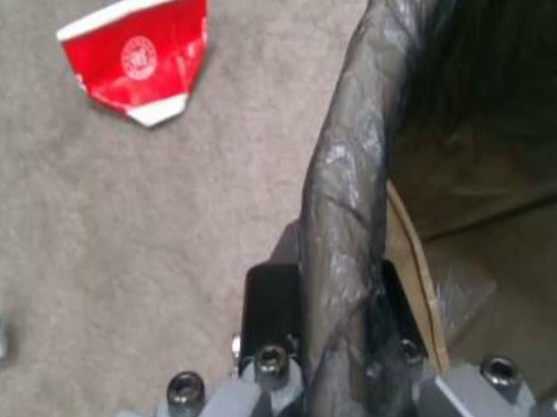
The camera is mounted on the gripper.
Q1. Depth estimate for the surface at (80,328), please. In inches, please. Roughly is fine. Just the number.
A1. 16

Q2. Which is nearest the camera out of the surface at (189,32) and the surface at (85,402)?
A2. surface at (85,402)

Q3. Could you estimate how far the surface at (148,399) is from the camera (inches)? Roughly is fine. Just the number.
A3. 15

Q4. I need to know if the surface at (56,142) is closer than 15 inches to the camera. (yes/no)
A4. no

